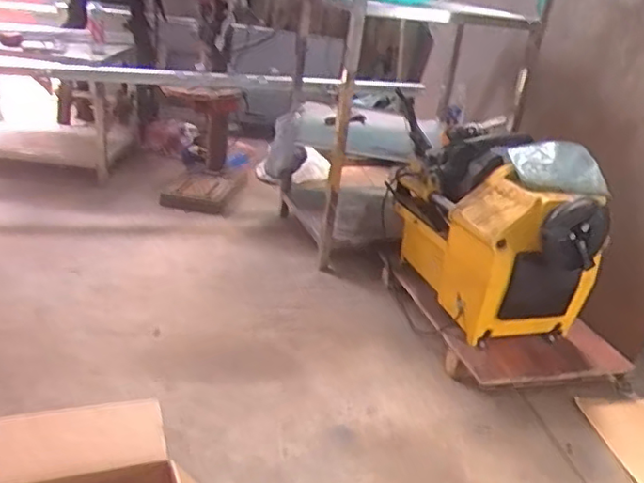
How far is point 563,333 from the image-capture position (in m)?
1.604

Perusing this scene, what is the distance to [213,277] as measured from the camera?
1793 mm

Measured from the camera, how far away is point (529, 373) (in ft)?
4.963

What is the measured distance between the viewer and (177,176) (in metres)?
2.229

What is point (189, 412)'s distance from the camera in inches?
51.78

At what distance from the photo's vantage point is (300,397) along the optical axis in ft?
4.598

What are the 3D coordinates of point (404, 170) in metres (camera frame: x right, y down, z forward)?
(0.238, -0.204, 1.814)

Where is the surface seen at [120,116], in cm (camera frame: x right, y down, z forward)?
(-79.4, -49.2, 248.5)

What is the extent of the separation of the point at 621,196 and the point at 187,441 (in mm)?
1208

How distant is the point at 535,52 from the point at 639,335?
1.009 m

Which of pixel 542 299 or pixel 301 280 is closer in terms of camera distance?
pixel 542 299

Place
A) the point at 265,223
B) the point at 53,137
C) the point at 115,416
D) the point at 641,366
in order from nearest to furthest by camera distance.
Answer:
the point at 115,416 → the point at 641,366 → the point at 265,223 → the point at 53,137

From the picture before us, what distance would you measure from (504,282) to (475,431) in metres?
0.339

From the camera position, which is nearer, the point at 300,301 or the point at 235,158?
the point at 300,301

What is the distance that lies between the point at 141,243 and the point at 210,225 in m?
0.255

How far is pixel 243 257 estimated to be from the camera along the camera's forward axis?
1.922 m

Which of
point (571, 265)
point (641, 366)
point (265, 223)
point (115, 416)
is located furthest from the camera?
point (265, 223)

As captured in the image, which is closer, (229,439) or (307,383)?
(229,439)

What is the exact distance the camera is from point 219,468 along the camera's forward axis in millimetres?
1162

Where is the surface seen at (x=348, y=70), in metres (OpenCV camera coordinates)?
(0.082, -0.532, 1.953)

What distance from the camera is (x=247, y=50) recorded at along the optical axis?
9.056ft

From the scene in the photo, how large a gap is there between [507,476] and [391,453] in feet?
0.767

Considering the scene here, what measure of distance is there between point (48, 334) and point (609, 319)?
4.486ft
